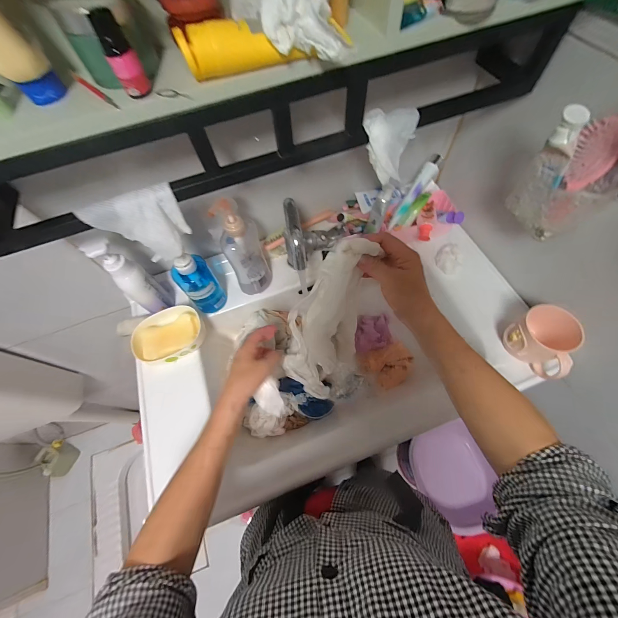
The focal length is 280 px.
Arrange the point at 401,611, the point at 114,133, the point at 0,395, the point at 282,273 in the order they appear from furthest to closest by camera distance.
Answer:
the point at 0,395
the point at 282,273
the point at 114,133
the point at 401,611

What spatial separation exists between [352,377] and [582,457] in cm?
44.1

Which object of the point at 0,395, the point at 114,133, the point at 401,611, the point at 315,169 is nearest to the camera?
the point at 401,611

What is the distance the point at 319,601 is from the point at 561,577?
0.567 ft

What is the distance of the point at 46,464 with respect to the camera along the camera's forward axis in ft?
4.008

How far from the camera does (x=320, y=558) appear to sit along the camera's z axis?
0.249 m

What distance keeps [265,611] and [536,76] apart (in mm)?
700

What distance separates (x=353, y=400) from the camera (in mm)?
644

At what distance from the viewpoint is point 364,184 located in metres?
0.626

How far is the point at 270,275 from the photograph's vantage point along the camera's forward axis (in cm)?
64.3

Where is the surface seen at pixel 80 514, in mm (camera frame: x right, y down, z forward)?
(-1044, 941, 1263)

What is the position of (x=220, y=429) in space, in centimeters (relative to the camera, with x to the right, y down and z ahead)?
(-11.2, 15.3, 35.2)

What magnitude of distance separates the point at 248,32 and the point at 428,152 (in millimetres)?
487

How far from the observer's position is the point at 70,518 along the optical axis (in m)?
1.242

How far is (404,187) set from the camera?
25.62 inches

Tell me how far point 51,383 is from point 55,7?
1042 mm

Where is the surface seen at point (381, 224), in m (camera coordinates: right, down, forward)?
(0.162, -0.187, 0.615)

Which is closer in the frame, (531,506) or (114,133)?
(531,506)

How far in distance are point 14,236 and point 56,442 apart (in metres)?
1.088

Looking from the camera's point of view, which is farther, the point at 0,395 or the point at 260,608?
the point at 0,395

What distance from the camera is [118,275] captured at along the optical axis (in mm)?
491

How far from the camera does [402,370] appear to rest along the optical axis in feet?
2.100

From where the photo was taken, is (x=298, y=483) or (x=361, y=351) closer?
(x=298, y=483)
